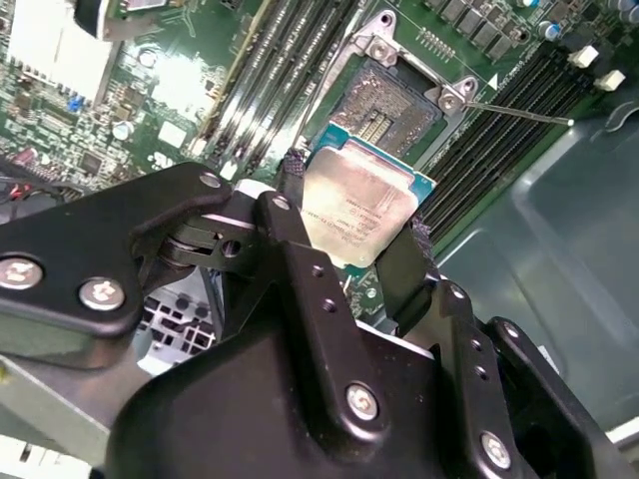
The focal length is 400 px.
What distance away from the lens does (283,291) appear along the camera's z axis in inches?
3.24

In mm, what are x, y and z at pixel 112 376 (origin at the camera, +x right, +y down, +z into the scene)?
(-32, 22, 61)

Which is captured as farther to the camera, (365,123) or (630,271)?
(365,123)

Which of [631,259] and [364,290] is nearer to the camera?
[631,259]

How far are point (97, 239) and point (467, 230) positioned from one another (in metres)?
0.230

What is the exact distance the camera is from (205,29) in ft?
0.652

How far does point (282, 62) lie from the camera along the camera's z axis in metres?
0.204

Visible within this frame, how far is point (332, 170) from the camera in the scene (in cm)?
13.7

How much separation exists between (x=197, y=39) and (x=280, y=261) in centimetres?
16.5

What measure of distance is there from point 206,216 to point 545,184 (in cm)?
20.2

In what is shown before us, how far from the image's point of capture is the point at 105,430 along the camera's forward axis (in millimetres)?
55

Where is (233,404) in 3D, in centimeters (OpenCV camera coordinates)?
(-1.3, 2.5, 5.8)

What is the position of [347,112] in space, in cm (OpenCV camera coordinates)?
(1.6, -6.8, 21.6)

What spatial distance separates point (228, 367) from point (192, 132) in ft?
0.636

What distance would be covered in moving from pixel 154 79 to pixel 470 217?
20.4cm

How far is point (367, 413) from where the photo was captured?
61 mm

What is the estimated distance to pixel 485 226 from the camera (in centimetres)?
24.5

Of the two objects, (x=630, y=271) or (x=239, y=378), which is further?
(x=630, y=271)

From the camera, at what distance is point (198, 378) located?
59 millimetres

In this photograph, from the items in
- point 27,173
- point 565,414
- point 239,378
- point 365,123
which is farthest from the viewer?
point 27,173

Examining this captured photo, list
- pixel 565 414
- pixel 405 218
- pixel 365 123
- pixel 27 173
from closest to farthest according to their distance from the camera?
1. pixel 565 414
2. pixel 405 218
3. pixel 365 123
4. pixel 27 173

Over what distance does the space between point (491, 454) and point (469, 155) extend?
193 mm

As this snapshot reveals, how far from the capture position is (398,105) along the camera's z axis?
212 mm
